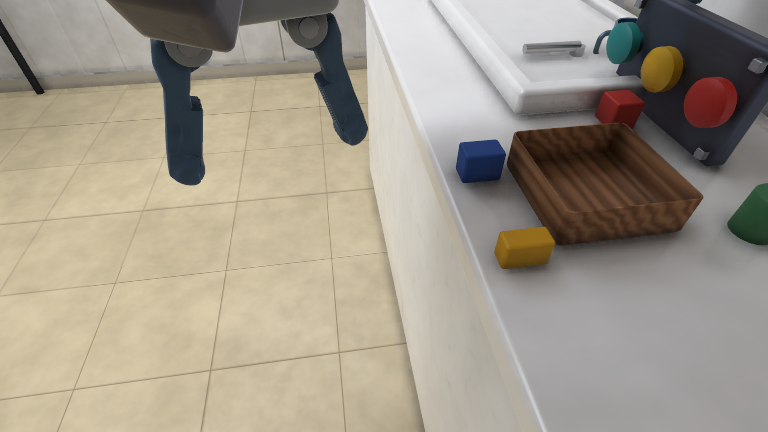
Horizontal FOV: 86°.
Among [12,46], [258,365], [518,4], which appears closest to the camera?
[518,4]

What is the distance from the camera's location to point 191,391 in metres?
1.25

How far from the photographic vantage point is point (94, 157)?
210.5 cm

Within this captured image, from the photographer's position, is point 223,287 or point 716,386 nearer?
point 716,386

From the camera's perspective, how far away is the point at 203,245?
1.67 m

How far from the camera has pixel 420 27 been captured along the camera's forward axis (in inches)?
42.67

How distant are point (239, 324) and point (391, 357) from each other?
20.85 inches

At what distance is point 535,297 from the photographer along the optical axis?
47.3 cm

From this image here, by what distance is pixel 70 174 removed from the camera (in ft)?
6.58

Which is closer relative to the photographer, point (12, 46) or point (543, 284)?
point (543, 284)

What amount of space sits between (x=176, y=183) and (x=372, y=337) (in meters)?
1.24

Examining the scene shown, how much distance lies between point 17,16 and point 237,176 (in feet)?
5.62

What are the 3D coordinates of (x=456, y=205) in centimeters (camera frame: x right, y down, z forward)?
(10.2, -1.5, 58.5)

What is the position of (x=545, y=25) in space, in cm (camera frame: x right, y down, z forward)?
(39.3, -46.4, 100.9)

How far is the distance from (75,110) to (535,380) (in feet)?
9.64

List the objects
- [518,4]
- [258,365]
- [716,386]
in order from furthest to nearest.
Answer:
[258,365], [518,4], [716,386]

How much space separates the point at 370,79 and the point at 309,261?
2.432 feet

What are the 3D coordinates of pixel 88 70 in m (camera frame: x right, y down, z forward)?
(-1.864, -0.918, 2.616)

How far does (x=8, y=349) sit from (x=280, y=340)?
87.6 cm

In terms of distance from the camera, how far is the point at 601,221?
0.50 meters

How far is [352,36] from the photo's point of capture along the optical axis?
8.916 feet

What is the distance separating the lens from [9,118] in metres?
2.38
